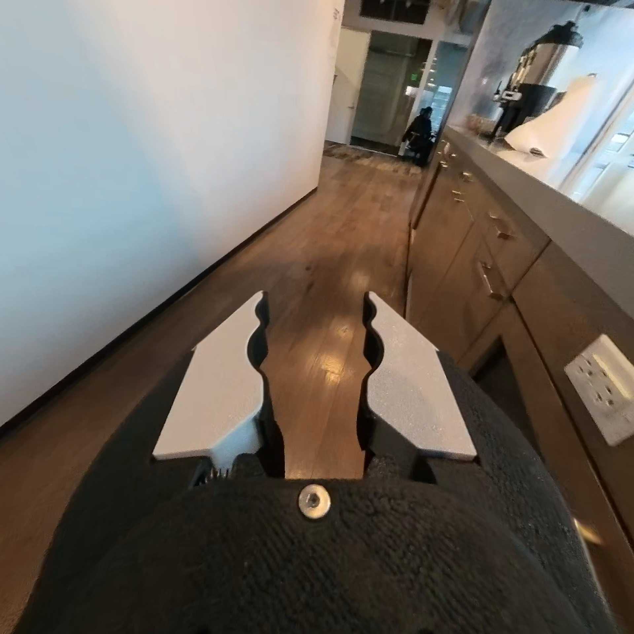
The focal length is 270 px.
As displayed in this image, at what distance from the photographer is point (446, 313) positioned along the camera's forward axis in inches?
37.65

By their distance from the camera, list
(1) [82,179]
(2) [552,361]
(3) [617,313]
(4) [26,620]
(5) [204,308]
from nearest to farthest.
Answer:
(4) [26,620] < (3) [617,313] < (2) [552,361] < (1) [82,179] < (5) [204,308]

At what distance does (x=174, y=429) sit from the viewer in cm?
6.7

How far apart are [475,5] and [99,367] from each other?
304.04 inches

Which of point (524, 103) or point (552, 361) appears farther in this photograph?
point (524, 103)

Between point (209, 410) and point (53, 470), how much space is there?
138.4 cm

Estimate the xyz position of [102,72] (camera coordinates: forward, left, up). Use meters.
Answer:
(0.965, 0.778, 0.887)

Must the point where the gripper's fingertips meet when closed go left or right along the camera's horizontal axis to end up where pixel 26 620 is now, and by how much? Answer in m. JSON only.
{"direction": "left", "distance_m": 0.044}

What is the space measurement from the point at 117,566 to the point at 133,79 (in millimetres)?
1602

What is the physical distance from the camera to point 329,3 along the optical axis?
99.94 inches

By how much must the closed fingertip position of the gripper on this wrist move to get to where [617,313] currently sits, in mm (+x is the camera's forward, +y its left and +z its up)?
(174, -370, -10)

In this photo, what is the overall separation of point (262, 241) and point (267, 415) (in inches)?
102.91

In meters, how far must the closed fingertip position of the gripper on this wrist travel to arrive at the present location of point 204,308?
1.725

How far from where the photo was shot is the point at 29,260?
924mm

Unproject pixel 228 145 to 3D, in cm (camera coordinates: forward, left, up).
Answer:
(175.5, 58.7, 113.2)

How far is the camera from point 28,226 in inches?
35.34

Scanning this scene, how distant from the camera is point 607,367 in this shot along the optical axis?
0.319 m

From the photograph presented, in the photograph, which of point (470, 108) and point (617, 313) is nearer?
point (617, 313)

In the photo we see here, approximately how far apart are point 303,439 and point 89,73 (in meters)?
1.590

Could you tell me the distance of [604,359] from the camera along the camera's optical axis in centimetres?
32.6

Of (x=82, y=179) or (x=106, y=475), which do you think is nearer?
(x=106, y=475)

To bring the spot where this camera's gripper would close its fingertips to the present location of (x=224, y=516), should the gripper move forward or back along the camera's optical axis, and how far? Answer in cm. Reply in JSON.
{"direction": "back", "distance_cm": 10.5}

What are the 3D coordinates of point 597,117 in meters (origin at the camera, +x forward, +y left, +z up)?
(2.557, -2.700, 1.916)

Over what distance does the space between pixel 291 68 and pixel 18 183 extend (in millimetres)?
2291

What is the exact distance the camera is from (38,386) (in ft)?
3.510

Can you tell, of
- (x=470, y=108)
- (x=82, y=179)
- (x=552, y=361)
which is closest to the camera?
(x=552, y=361)

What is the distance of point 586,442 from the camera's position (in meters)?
0.319
